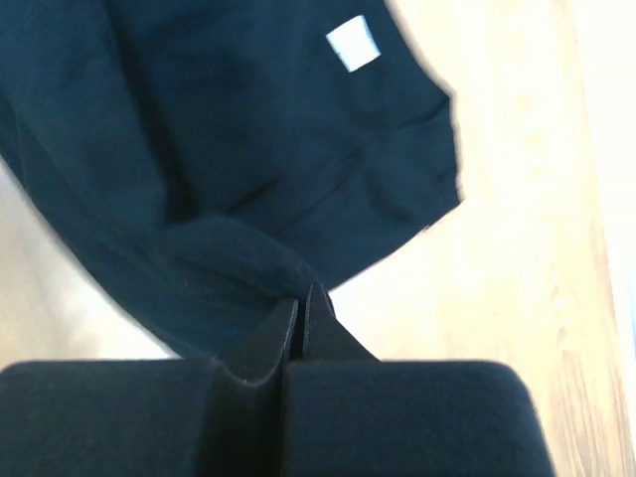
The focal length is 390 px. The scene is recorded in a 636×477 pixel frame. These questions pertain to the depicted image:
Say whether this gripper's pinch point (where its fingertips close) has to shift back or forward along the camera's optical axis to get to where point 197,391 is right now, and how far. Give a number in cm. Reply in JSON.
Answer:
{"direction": "back", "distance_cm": 11.4}

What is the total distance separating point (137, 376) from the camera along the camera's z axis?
3.3 cm

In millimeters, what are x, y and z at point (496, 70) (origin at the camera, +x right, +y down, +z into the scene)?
(145, -141, 321)

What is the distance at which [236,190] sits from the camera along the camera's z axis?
0.898 feet

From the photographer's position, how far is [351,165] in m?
0.29

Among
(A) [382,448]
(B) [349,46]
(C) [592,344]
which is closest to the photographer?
(A) [382,448]

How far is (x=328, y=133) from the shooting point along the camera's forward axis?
0.944 feet

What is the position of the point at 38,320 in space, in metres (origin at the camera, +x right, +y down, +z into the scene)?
(-0.196, 0.055, 0.270)

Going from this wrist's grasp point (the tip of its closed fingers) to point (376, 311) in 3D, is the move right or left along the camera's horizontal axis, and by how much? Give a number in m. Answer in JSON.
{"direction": "right", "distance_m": 0.052}

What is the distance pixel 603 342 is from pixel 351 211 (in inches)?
11.81

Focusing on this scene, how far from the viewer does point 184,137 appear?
0.853 feet

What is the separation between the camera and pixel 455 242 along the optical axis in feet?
1.09

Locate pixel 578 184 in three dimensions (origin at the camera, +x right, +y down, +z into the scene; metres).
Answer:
(0.236, -0.052, 0.354)

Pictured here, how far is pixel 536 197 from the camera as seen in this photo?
34.5 centimetres

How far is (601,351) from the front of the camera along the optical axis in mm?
387

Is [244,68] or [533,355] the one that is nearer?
[244,68]

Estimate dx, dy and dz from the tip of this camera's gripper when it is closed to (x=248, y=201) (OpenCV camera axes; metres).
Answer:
(-0.045, -0.048, 0.128)

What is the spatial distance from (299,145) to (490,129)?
16.5 cm

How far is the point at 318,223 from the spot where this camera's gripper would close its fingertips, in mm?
144

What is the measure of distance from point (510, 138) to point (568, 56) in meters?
0.09

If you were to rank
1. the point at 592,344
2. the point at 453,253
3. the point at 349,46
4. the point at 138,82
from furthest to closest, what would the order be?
the point at 592,344 → the point at 453,253 → the point at 349,46 → the point at 138,82

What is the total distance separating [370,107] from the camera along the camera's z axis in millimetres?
296

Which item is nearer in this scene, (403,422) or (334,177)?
(403,422)

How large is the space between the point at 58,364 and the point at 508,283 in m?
0.37

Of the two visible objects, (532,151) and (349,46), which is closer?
(349,46)

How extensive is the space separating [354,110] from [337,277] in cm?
12.6

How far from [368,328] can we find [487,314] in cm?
11.3
